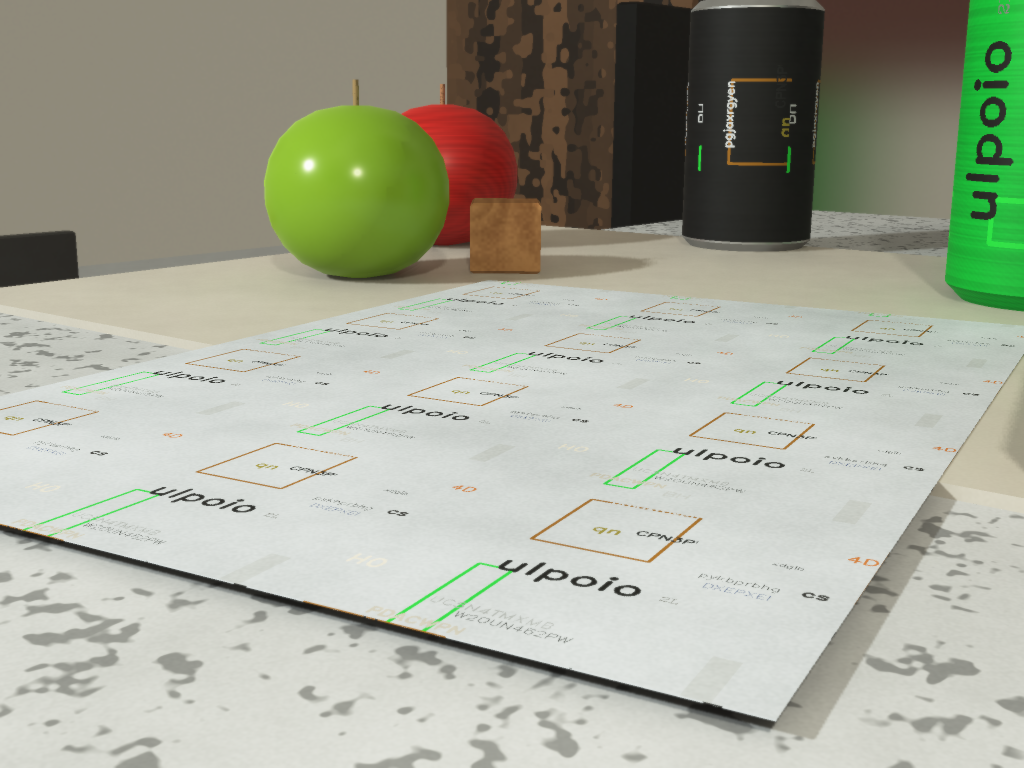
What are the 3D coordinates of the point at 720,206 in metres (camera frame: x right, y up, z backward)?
(0.104, 0.089, -0.594)

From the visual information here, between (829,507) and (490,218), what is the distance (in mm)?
313

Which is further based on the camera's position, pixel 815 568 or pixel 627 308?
pixel 627 308

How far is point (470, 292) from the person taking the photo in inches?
17.96

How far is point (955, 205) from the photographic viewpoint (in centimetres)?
44.1

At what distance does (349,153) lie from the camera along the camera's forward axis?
1.492ft

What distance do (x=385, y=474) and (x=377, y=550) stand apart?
0.133ft

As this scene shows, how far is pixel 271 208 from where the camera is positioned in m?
0.47

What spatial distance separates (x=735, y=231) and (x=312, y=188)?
9.14 inches

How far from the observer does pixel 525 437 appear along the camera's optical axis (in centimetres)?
25.6

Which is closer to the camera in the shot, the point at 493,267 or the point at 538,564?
the point at 538,564

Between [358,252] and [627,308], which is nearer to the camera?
[627,308]

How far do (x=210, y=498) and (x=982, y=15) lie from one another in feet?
1.10

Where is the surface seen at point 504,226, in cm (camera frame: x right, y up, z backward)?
(-0.3, 6.7, -50.5)

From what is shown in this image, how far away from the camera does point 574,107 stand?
2190mm

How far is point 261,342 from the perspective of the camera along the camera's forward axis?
0.36 metres

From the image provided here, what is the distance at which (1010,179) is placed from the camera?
0.41m
